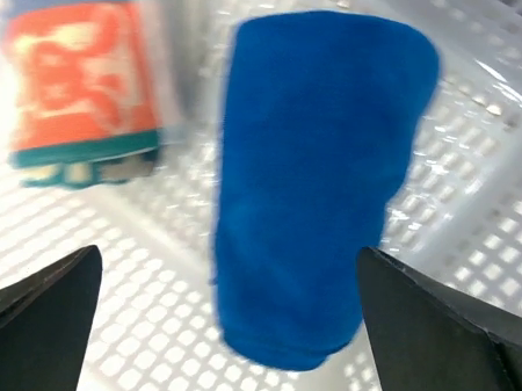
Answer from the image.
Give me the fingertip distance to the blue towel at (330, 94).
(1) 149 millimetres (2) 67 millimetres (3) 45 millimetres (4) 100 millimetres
4
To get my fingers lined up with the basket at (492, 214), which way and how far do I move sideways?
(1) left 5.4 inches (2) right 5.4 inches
2
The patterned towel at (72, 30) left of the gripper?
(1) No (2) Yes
2
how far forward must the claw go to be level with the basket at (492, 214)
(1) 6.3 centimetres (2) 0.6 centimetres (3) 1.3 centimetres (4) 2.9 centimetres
1
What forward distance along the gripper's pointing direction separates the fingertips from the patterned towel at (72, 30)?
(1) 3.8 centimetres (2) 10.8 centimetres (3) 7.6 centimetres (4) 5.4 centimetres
2
